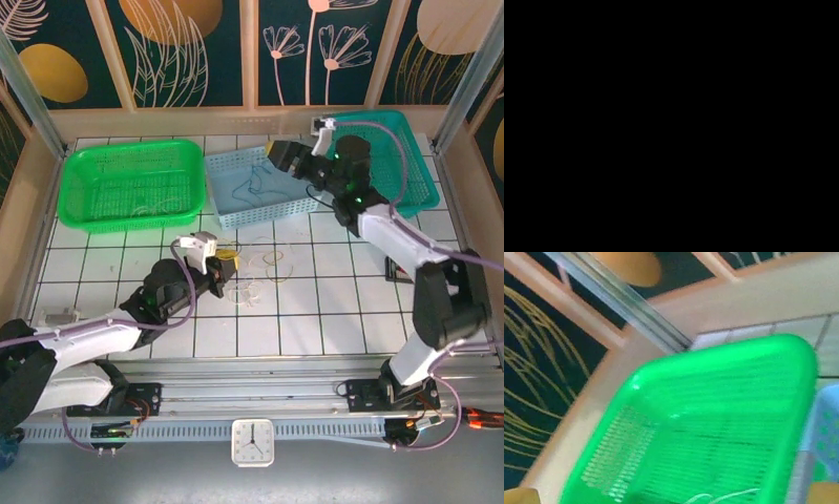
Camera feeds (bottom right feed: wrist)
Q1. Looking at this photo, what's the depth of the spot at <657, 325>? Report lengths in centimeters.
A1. 84.0 centimeters.

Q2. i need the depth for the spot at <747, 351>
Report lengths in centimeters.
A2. 48.4 centimeters.

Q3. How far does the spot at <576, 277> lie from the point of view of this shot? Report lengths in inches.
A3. 30.5 inches.

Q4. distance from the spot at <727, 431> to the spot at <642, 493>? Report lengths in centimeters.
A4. 16.6 centimeters.

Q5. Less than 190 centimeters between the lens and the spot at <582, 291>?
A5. Yes.

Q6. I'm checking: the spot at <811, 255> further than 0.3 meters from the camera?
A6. Yes.

